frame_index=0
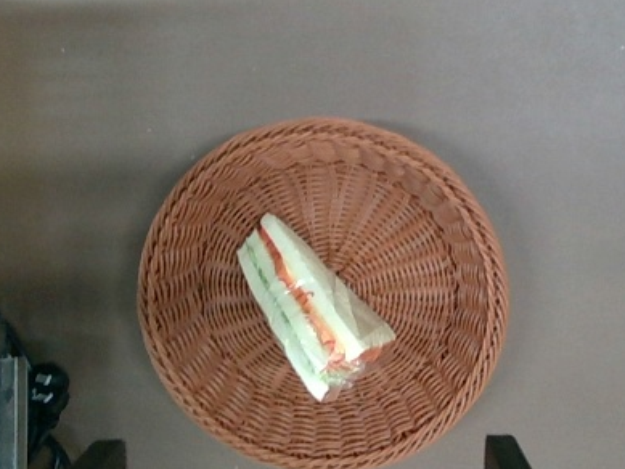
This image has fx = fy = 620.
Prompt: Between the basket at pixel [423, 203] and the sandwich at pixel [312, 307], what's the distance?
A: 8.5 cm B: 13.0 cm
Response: B

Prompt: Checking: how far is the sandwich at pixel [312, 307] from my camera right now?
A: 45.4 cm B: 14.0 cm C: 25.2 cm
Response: A

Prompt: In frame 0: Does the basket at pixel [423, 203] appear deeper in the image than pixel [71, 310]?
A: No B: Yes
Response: A

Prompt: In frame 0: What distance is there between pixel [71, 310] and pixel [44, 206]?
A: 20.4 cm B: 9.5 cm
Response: B

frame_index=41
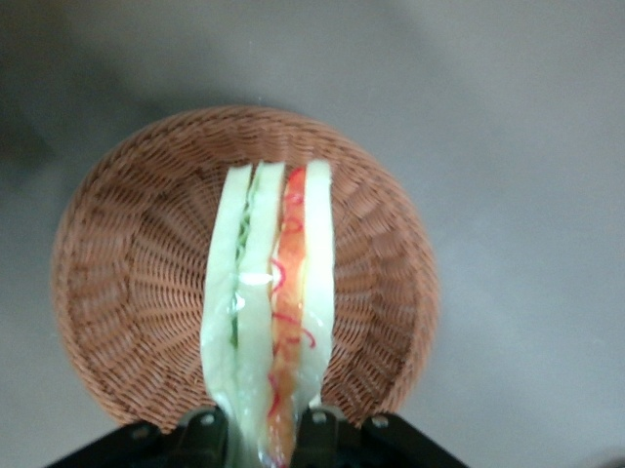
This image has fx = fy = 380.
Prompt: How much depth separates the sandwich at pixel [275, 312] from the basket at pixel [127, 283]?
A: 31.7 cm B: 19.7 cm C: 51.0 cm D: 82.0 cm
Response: B

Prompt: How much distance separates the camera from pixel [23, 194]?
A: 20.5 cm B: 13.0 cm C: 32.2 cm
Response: C

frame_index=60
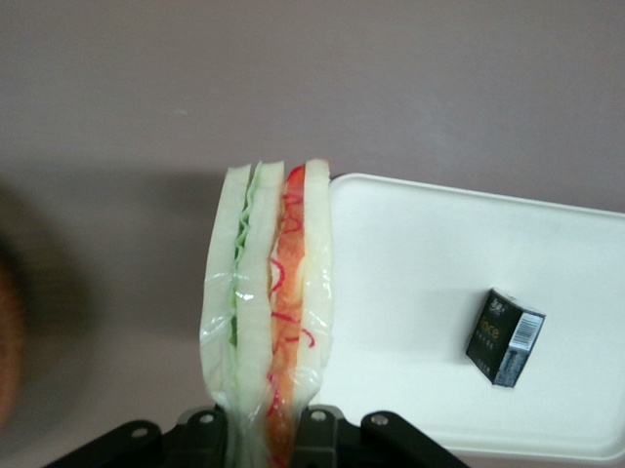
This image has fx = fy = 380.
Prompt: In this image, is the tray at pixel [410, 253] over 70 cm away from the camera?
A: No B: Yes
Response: A

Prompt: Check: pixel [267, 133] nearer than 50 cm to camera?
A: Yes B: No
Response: A

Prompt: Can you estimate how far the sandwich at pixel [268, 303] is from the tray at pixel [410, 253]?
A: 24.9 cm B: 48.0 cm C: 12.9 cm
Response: A

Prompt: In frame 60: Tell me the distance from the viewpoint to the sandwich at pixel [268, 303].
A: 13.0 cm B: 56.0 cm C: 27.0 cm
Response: A

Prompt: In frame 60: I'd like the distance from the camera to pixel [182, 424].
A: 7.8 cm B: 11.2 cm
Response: B

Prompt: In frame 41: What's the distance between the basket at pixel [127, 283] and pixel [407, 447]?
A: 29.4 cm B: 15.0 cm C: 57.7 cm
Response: A

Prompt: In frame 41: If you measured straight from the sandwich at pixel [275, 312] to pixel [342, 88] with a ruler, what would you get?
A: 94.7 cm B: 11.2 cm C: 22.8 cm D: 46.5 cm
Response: C

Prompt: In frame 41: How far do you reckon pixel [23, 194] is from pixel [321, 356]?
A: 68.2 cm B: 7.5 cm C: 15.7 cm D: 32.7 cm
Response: D

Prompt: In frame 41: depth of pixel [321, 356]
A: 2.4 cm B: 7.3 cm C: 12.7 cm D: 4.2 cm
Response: C

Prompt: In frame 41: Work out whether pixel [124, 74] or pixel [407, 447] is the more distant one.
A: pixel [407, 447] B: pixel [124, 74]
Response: B

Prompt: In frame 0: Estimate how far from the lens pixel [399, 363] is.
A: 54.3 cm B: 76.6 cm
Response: A

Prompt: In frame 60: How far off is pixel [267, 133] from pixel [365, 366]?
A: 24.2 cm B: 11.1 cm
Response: A

